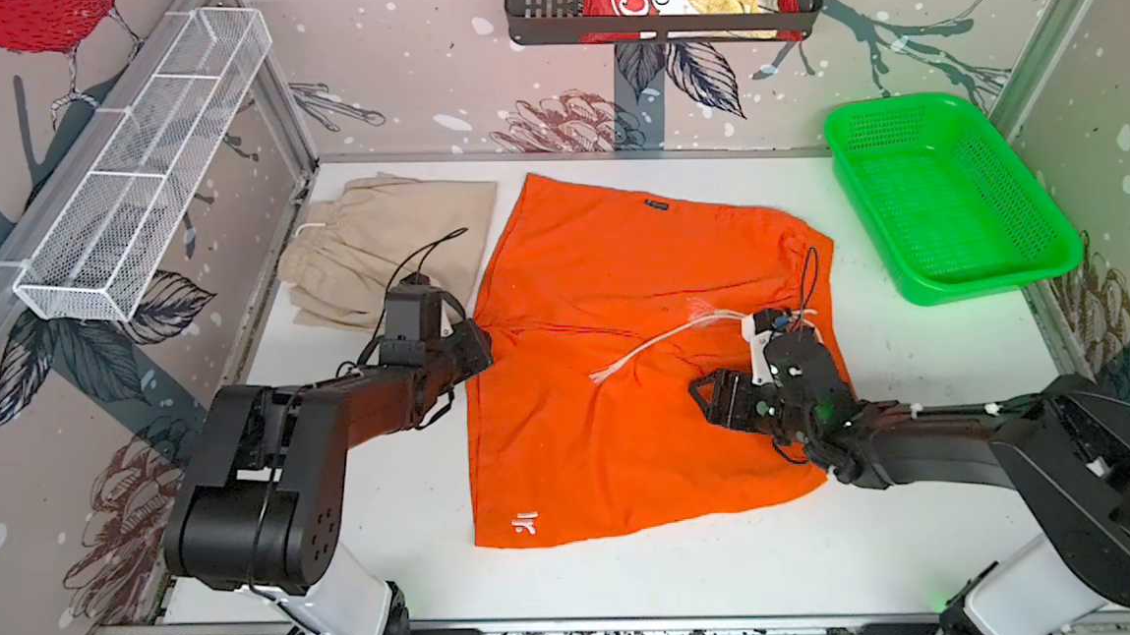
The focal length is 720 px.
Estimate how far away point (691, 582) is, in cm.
81.2
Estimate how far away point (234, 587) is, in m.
0.47
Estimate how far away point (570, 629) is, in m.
0.78
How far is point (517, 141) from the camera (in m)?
1.26
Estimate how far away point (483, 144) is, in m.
1.26
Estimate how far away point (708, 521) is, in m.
0.85
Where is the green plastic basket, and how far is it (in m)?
(921, 177), 1.201 m
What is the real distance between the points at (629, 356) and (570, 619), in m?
0.31
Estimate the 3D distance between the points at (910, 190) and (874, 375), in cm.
36.4
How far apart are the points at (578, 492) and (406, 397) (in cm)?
29.4
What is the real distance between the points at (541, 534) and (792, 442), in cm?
30.9
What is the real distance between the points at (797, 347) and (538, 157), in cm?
65.0
